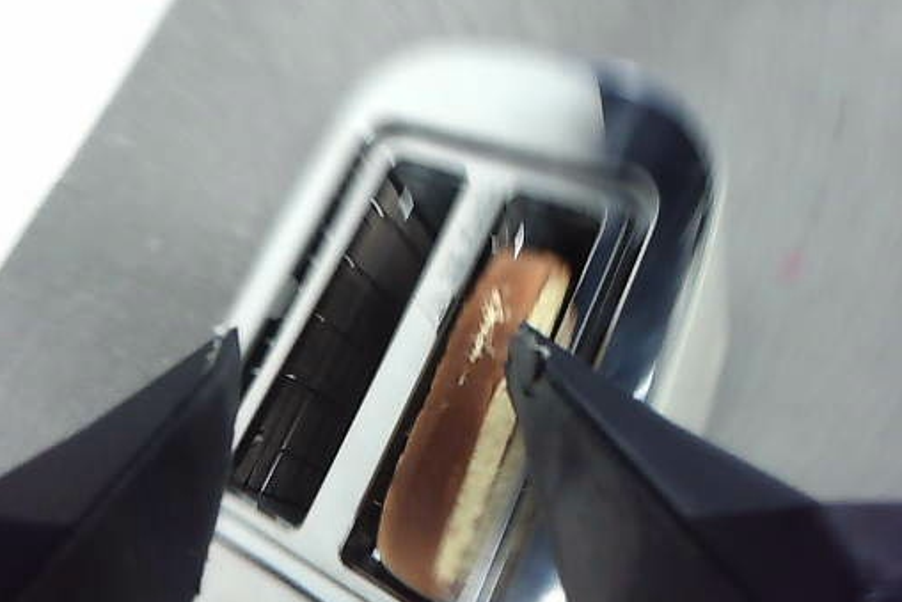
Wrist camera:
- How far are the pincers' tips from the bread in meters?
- around 0.092 metres
